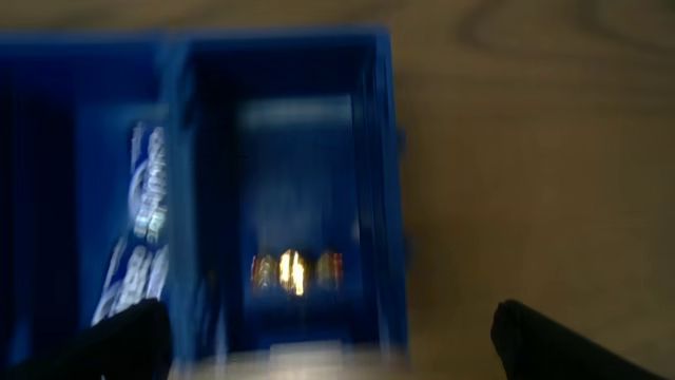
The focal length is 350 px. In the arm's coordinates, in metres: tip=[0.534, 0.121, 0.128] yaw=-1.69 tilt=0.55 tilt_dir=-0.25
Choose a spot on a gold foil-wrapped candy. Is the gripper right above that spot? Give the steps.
Gold foil-wrapped candy: at (296, 270)
Where the gripper would land: (321, 249)
Offset right in the picture ≈ -0.015 m
Offset up in the picture ≈ -0.014 m
Picture right, in the arm's axes = (cos(yaw), sin(yaw)) = (cos(-1.69), sin(-1.69)) = (-0.119, -0.993)
Picture up, in the arm's axes = (-sin(yaw), cos(yaw)) = (0.993, -0.119)
Move = offset right × picture right + offset up × picture up = -0.015 × (-0.119, -0.993) + (-0.014) × (0.993, -0.119) = (-0.012, 0.017) m
New position = tip + move = (0.534, 0.121) + (-0.012, 0.017) = (0.522, 0.138) m
Length of the move = √((-0.012)² + 0.017²) = 0.021 m
Lined up (within 0.02 m)? 0.021 ≥ 0.02, so no
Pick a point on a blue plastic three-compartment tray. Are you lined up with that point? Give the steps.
Blue plastic three-compartment tray: at (385, 190)
Where the gripper would land: (321, 249)
Offset right in the picture ≈ 0.026 m
Offset up in the picture ≈ 0.035 m
Picture right, in the arm's axes = (cos(yaw), sin(yaw)) = (cos(-1.69), sin(-1.69)) = (-0.119, -0.993)
Picture up, in the arm's axes = (-sin(yaw), cos(yaw)) = (0.993, -0.119)
Move = offset right × picture right + offset up × picture up = 0.026 × (-0.119, -0.993) + 0.035 × (0.993, -0.119) = (0.032, -0.030) m
New position = tip + move = (0.534, 0.121) + (0.032, -0.030) = (0.566, 0.091) m
Length of the move = √(0.032² + (-0.030)²) = 0.044 m
Lined up (within 0.02 m)? 0.044 ≥ 0.02, so no
